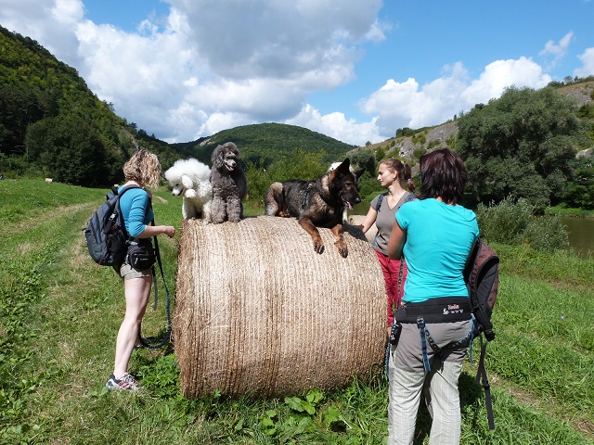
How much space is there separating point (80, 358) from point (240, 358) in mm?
2007

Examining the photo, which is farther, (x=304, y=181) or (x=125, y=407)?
(x=304, y=181)

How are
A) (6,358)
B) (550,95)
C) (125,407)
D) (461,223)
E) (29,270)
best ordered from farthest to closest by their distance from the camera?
(550,95)
(29,270)
(6,358)
(125,407)
(461,223)

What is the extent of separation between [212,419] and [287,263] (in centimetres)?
161

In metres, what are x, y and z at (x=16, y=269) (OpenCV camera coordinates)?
(-5.47, 0.91, 6.64)

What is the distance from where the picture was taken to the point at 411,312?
7.77ft

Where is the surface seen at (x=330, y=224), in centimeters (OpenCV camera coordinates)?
(42, 3, 421)

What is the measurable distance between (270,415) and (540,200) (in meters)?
36.5

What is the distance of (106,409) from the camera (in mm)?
2947

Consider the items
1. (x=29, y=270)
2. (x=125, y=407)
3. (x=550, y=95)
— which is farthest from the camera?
(x=550, y=95)

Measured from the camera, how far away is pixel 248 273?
332cm

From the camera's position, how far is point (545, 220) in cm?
1611

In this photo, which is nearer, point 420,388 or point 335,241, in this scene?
point 420,388

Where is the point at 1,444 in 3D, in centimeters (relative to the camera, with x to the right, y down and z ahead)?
(-227, 171, 262)

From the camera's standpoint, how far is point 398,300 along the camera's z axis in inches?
117

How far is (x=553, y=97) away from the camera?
3266 centimetres

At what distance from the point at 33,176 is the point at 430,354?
56487 millimetres

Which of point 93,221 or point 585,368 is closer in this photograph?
point 93,221

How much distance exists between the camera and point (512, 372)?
159 inches

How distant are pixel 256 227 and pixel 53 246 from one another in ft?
25.4

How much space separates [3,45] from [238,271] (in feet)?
358

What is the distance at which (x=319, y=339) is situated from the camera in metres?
3.34

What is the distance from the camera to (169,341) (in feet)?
14.7
